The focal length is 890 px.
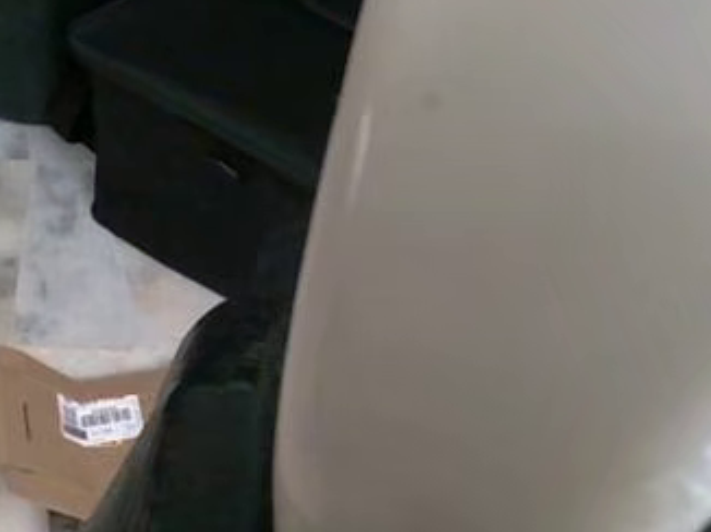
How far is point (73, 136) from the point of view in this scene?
107.2 centimetres

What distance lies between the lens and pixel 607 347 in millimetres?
68

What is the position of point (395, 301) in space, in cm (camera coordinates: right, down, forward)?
(0.3, 0.3, 7.2)

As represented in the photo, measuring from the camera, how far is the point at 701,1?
6.1 cm

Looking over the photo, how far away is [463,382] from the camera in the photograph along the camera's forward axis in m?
0.072

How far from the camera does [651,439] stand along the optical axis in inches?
2.76

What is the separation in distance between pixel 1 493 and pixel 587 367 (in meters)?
0.816

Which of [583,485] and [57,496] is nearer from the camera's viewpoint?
[583,485]

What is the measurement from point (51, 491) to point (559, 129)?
0.769m

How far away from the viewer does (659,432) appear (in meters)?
0.070

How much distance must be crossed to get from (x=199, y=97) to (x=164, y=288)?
23.8 cm

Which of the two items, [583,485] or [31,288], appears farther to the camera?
[31,288]

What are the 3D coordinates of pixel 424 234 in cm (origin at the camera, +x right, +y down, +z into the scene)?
(0.5, -0.2, 7.0)

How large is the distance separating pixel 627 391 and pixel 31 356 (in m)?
0.885

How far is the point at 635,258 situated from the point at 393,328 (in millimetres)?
19

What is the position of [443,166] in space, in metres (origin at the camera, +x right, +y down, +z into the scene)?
(0.006, -0.007, 0.068)

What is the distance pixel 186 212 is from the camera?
906mm

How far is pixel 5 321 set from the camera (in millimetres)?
894

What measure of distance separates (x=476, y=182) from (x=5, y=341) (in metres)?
0.897

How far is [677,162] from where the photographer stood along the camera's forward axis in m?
0.063

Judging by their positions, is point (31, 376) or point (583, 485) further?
point (31, 376)
